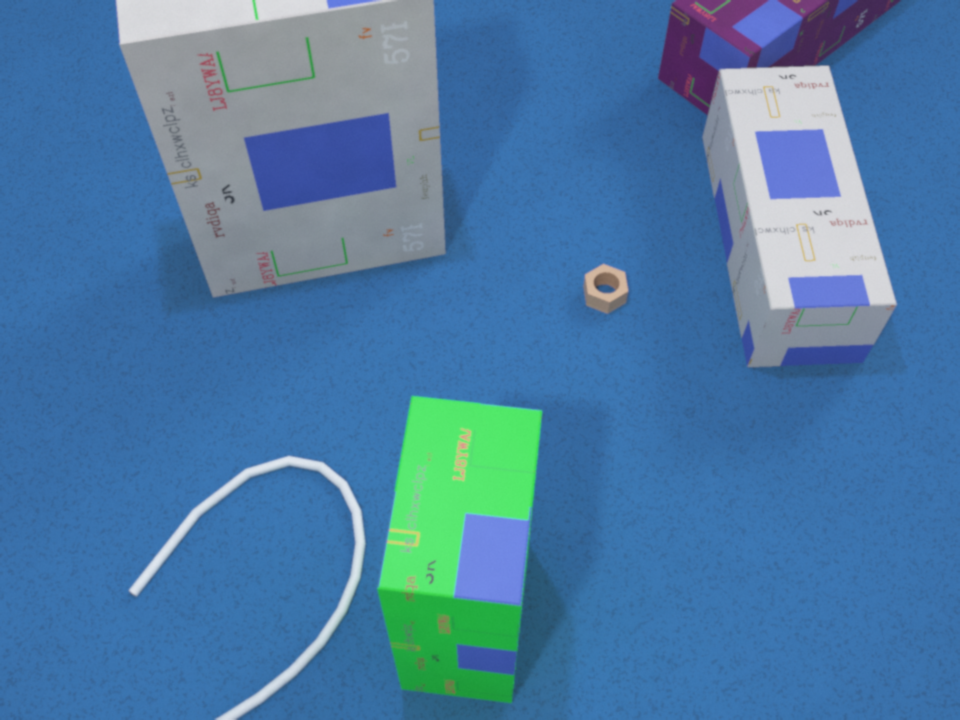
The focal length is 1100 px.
**Question:** Is the gap between the camera and the box at (794, 219) smaller than 10 inches?
**Answer:** No

**Question:** Is the gap between the camera and the nut at (606, 278) smaller than 60 inches?
**Answer:** Yes

**Question:** Is the gap between the camera and the spot at (876, 709) smaller than 10 inches?
**Answer:** No

**Question:** Is the gap between the camera and the spot at (742, 681) smaller than 12 inches?
**Answer:** No

**Question:** Is the gap between the camera and the spot at (836, 125) smaller than 14 inches?
**Answer:** No

**Question:** Is the gap between the camera and the spot at (487, 627) smaller than 30 inches?
**Answer:** Yes

**Question:** The spot at (75, 346) or the spot at (340, 69), farther from camera? Answer in a sentence.
**Answer:** Between the spot at (75, 346) and the spot at (340, 69), the more distant from the lens is the spot at (75, 346).

